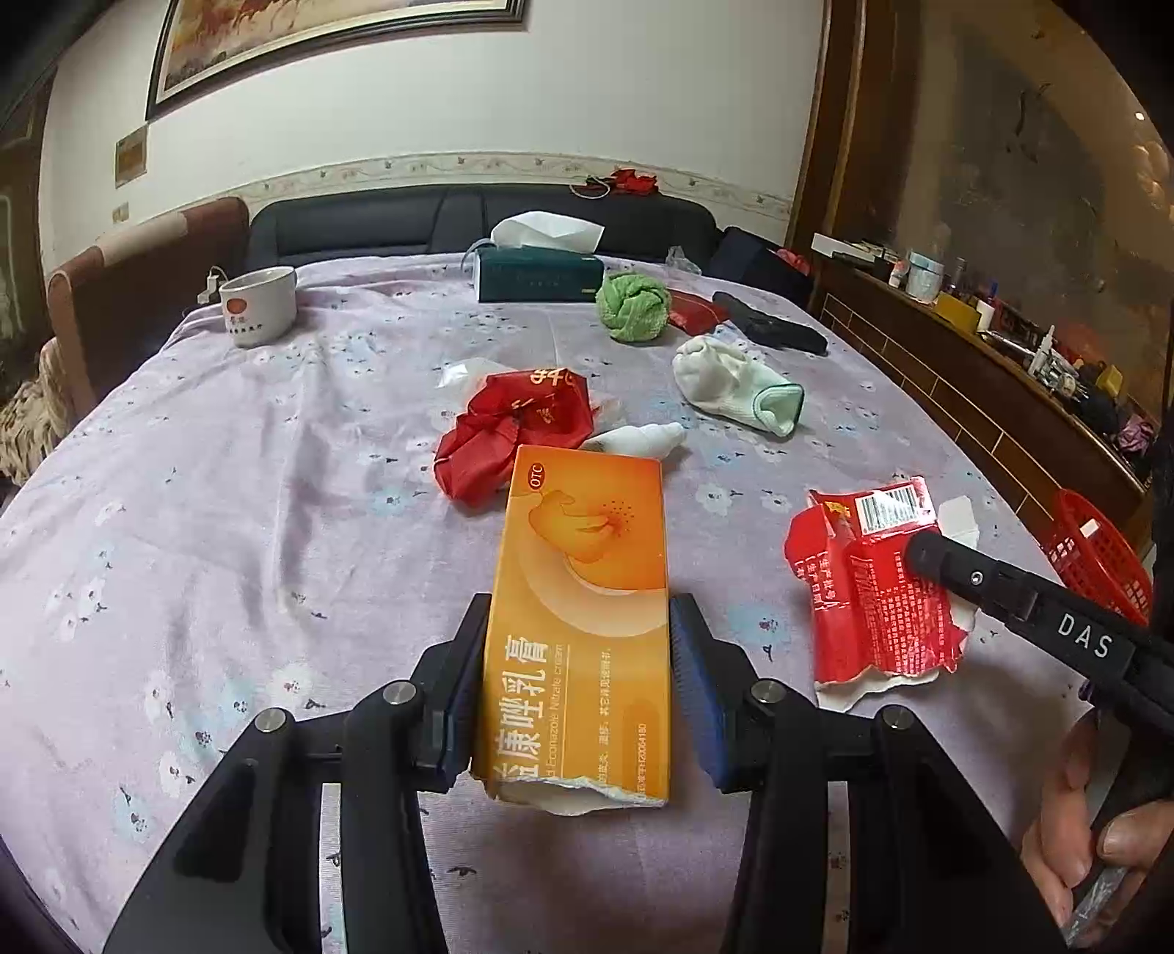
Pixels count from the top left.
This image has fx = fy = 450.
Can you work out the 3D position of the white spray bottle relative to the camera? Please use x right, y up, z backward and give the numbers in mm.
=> (28, 25, -234)
